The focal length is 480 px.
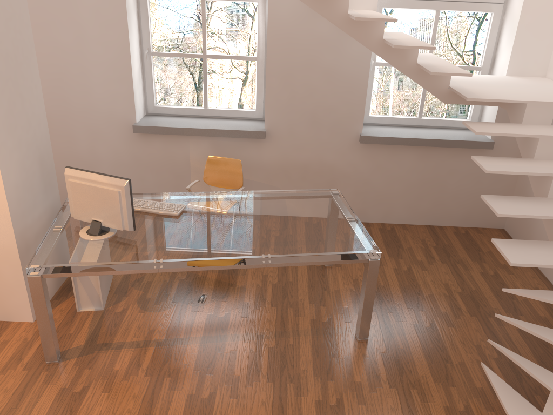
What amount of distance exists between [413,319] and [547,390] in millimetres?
992

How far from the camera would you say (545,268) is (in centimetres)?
443

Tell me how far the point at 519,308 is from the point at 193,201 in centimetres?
282

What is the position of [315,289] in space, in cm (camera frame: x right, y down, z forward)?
(33, 70, 409)

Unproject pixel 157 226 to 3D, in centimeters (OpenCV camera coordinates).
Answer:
(-85, 14, 341)

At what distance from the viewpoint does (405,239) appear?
497 cm

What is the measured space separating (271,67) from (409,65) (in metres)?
1.34

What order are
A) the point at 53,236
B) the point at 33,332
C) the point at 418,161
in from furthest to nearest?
the point at 418,161 → the point at 33,332 → the point at 53,236

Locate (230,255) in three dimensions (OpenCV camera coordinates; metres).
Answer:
(-0.30, 0.31, 3.10)

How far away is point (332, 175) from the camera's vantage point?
506cm

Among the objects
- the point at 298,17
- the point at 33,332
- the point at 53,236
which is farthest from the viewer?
the point at 298,17

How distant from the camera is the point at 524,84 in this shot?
4.21 meters

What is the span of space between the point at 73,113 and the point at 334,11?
9.18 feet

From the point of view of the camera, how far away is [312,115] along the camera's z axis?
479cm

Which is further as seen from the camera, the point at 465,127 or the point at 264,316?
the point at 465,127

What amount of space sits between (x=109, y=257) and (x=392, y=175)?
311cm

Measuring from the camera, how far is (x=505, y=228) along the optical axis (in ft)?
17.2

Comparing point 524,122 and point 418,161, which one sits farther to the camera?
point 418,161

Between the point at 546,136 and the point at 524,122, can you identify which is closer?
the point at 546,136

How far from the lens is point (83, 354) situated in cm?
328

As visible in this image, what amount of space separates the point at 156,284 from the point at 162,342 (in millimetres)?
743

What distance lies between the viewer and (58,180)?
5160 mm

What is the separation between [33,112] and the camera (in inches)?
135
